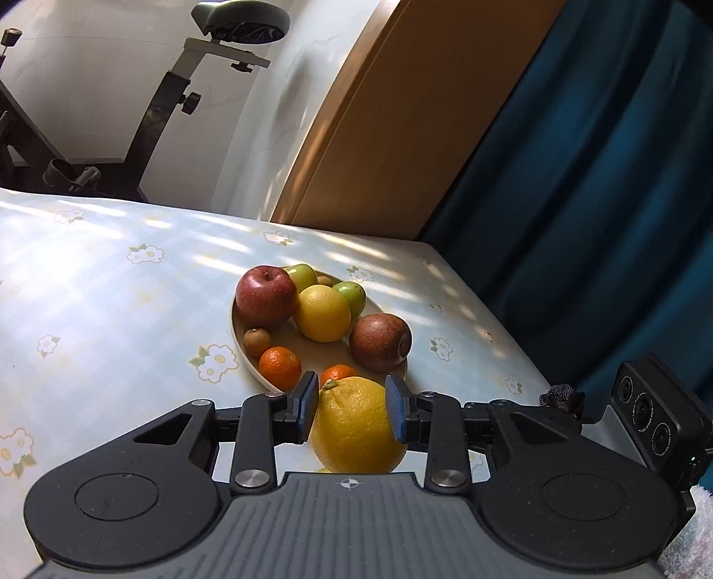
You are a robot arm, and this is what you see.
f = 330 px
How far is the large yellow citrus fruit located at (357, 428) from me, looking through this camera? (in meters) 0.143
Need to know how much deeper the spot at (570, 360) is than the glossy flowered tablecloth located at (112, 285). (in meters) 0.300
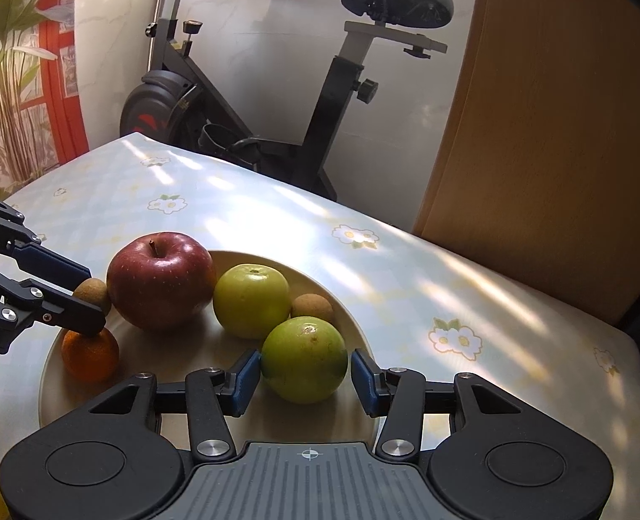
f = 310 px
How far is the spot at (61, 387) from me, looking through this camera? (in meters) 0.126
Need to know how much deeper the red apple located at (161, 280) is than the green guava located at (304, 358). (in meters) 0.029
